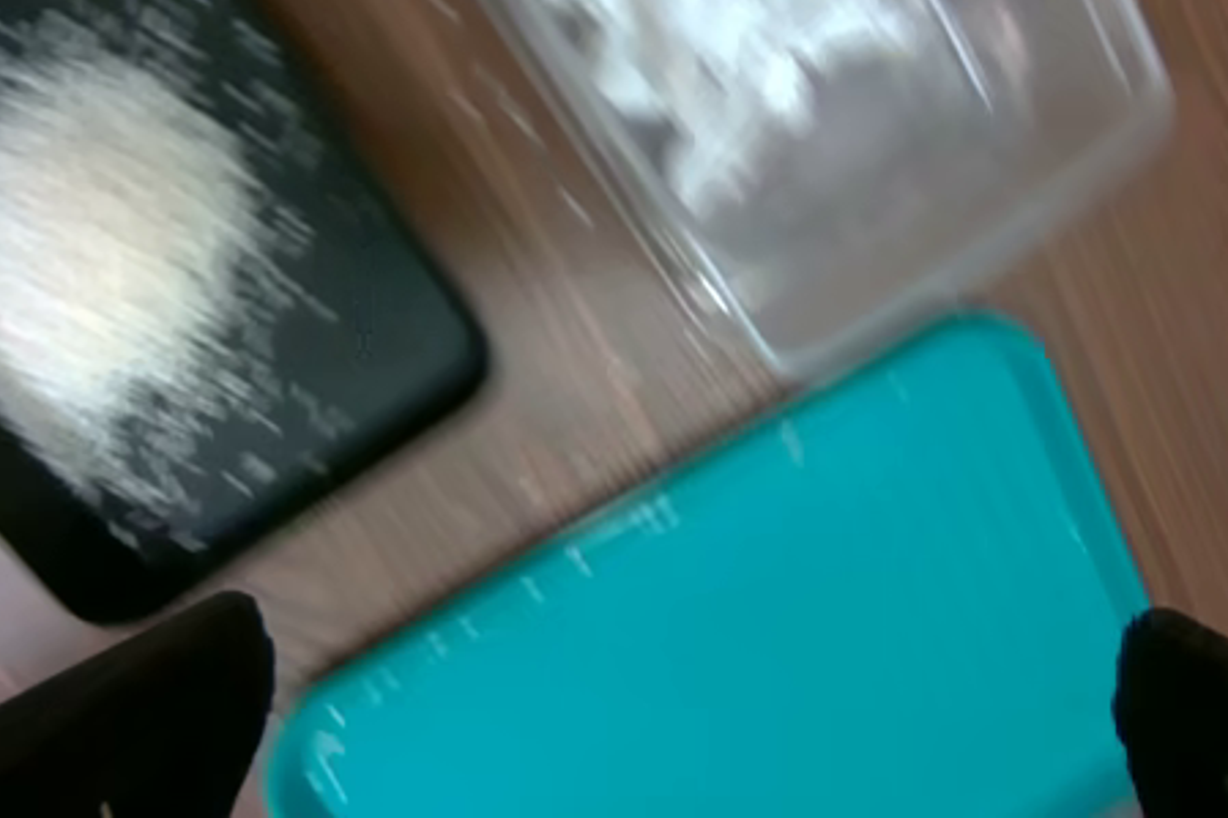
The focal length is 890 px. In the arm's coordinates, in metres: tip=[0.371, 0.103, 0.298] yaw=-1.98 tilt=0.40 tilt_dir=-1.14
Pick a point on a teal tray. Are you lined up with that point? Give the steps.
Teal tray: at (808, 638)
Where the gripper would land: (507, 293)
Gap right in the picture ≈ 0.143 m
Gap up in the picture ≈ -0.178 m
Picture right, in the arm's axes = (cos(yaw), sin(yaw)) = (cos(-1.98), sin(-1.98)) = (-0.398, -0.917)
Picture up, in the arm's axes = (-sin(yaw), cos(yaw)) = (0.917, -0.398)
Move = gap right × picture right + gap up × picture up = 0.143 × (-0.398, -0.917) + (-0.178) × (0.917, -0.398) = (-0.220, -0.060) m
New position = tip + move = (0.371, 0.103) + (-0.220, -0.060) = (0.151, 0.043) m
Distance to move = √((-0.220)² + (-0.060)²) = 0.228 m
Lined up (within 0.02 m)? 0.228 ≥ 0.02, so no
